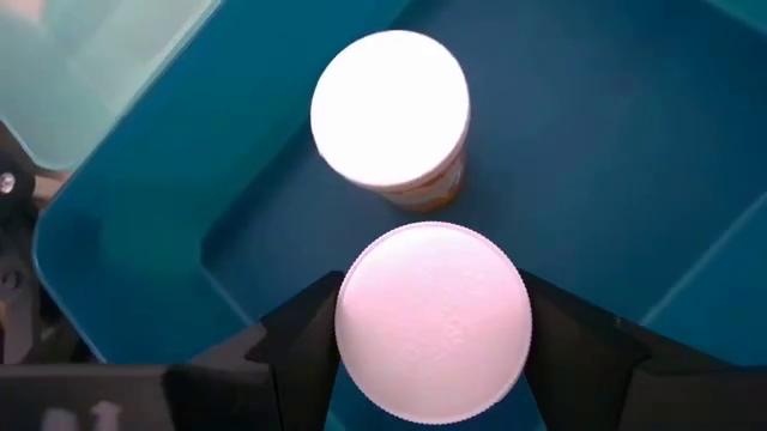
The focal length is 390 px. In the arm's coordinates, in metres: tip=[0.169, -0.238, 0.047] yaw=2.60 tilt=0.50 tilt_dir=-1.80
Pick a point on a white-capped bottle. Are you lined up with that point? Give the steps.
White-capped bottle: pixel (433, 322)
Spot straight below the gripper: (422, 287)
Offset right in the picture ≈ 0.004 m
Offset up in the picture ≈ -0.007 m
Picture right, in the arm's axes = (cos(yaw), sin(yaw)) = (cos(2.60), sin(2.60)) = (-0.857, 0.516)
Picture up, in the arm's axes = (-sin(yaw), cos(yaw)) = (-0.516, -0.857)
Move = offset right · picture right + offset up · picture up = 0.004 · (-0.857, 0.516) + (-0.007) · (-0.516, -0.857) = (0.000, 0.008) m
Goal = tip + move = (0.169, -0.238) + (0.000, 0.008) = (0.169, -0.230) m
Length of the move = √(0.000² + 0.008²) = 0.008 m
Lined up (within 0.02 m)? 0.008 < 0.02, so yes
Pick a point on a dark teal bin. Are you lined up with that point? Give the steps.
Dark teal bin: pixel (623, 156)
Spot straight below the gripper: (422, 287)
Offset right in the picture ≈ 0.080 m
Offset up in the picture ≈ 0.052 m
Picture right, in the arm's axes = (cos(yaw), sin(yaw)) = (cos(2.60), sin(2.60)) = (-0.857, 0.516)
Picture up, in the arm's axes = (-sin(yaw), cos(yaw)) = (-0.516, -0.857)
Move = offset right · picture right + offset up · picture up = 0.080 · (-0.857, 0.516) + 0.052 · (-0.516, -0.857) = (-0.095, -0.003) m
Goal = tip + move = (0.169, -0.238) + (-0.095, -0.003) = (0.074, -0.241) m
Length of the move = √((-0.095)² + (-0.003)²) = 0.095 m
Lined up (within 0.02 m)? 0.095 ≥ 0.02, so no
